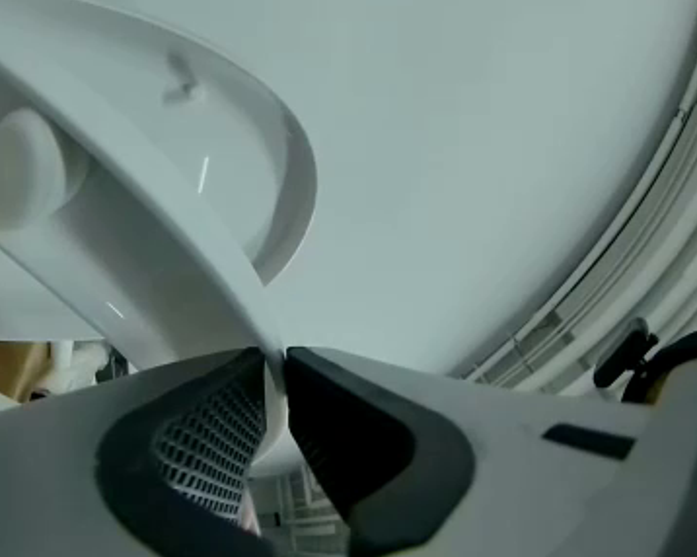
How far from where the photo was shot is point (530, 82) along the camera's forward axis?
0.566 metres

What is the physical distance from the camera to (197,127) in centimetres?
21.8

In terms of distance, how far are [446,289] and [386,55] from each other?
2.611ft

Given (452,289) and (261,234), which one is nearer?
(261,234)

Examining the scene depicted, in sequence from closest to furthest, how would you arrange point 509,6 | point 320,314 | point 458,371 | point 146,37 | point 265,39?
point 146,37 → point 265,39 → point 509,6 → point 320,314 → point 458,371

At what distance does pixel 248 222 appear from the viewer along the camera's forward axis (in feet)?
1.072

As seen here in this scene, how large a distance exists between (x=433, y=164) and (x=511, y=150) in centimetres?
24.8

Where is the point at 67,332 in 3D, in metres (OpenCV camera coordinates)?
(-0.324, 0.086, 0.256)

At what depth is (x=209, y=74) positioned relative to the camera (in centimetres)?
18.7

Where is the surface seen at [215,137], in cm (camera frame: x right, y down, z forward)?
(-12.3, -13.2, 23.4)

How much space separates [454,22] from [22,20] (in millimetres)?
628

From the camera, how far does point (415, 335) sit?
48.30 inches

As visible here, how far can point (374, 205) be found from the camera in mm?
664

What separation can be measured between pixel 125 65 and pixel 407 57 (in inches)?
18.56

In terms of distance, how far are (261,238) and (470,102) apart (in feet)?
1.742

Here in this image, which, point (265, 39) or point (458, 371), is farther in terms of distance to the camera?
point (458, 371)

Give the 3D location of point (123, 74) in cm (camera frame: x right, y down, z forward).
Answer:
(-17.5, -15.8, 15.0)

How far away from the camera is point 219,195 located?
0.281 m

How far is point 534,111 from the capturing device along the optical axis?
2.079 feet

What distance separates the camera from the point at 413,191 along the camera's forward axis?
2.219ft

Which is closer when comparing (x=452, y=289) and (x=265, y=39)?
(x=265, y=39)

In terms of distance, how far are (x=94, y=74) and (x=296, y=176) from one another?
22.4cm

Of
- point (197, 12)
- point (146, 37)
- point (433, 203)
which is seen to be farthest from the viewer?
point (433, 203)
